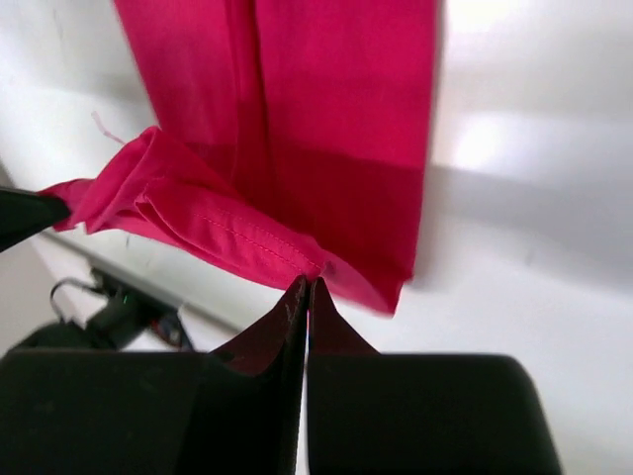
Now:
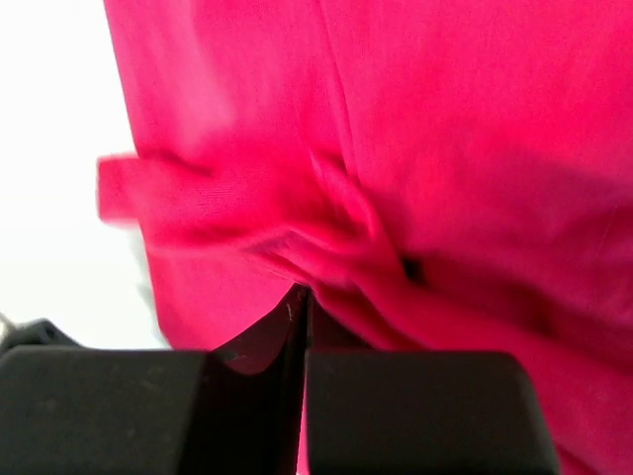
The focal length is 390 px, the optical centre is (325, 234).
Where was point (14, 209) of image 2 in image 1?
[27, 83]
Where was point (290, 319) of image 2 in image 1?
on the gripper
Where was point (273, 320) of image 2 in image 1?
on the gripper
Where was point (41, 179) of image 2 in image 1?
[33, 25]
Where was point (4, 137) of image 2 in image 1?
out of view
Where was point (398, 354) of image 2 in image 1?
on the gripper
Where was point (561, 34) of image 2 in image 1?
out of view
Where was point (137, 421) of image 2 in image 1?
on the gripper
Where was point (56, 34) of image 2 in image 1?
out of view
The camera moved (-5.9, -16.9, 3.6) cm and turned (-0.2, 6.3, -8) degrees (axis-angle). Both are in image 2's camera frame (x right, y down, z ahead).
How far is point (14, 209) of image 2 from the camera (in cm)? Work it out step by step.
Match in image 1: (27, 83)
Lens distortion: small
Corrected for the turn = (27, 83) rotated by (0.2, -6.3, 8) degrees = (-20, 20)
Parallax in y = 20 − 209 = -189 px
Pixels from centre = 20 − 234 = -214 px
Depth = (focal length × move down − pixels from centre × move ahead) ÷ parallax = (390 × (-16.9) − (-214) × 3.6) ÷ (-189) = (-6591 − (-770.4)) ÷ (-189) = -5820.6 ÷ (-189) = 30.8 cm
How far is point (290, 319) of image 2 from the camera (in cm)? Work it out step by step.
Match in image 1: it moves with the camera, so can't triangulate
Estimated depth ≈ 10.1 cm
